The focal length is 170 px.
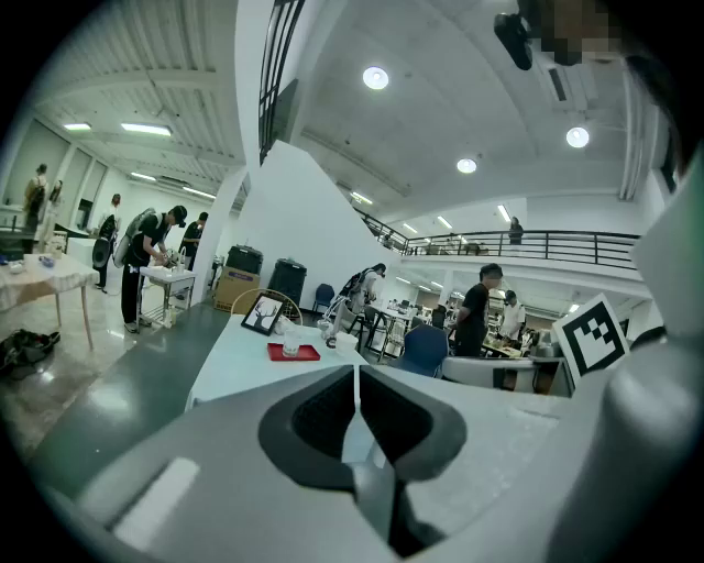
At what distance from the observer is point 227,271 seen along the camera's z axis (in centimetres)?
217.7

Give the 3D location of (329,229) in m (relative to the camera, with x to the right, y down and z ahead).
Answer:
(-0.555, -1.259, 3.717)

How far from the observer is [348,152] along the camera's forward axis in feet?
15.30

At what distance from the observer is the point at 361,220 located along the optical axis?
4.16 meters

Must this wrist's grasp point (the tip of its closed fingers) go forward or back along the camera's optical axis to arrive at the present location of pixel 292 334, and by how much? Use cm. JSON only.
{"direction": "forward", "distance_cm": 48.6}

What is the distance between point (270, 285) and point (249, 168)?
2.17 meters

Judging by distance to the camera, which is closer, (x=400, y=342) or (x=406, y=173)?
(x=400, y=342)

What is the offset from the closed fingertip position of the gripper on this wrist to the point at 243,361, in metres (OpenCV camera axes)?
(-0.358, 0.195, 0.336)

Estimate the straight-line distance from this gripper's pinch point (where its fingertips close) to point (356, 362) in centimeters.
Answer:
67.0

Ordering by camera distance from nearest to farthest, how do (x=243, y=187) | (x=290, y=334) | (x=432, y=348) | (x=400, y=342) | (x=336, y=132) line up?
1. (x=290, y=334)
2. (x=432, y=348)
3. (x=400, y=342)
4. (x=243, y=187)
5. (x=336, y=132)

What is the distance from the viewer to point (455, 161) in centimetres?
355.3

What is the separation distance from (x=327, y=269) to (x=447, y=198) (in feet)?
14.46

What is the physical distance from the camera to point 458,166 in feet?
11.30

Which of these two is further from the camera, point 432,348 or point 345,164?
point 345,164

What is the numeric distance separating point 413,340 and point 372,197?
605.8 cm

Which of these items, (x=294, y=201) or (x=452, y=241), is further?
(x=452, y=241)

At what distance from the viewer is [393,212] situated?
19.645 feet

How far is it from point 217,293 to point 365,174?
5641 millimetres

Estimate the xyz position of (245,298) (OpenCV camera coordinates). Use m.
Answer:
(-1.702, 0.238, 2.361)

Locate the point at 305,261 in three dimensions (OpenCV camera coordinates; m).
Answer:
(-1.042, -0.485, 3.497)

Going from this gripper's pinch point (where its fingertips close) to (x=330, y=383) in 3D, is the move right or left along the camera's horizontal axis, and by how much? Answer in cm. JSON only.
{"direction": "left", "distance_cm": 2.0}

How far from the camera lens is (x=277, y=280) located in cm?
270.2

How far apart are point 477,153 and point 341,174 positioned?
4.40 m

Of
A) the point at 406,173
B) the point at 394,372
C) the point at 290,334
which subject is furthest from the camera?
the point at 406,173

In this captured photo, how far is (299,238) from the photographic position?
3.40 metres

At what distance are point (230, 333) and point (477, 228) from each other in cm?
603.7

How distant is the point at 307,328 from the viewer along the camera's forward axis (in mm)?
952
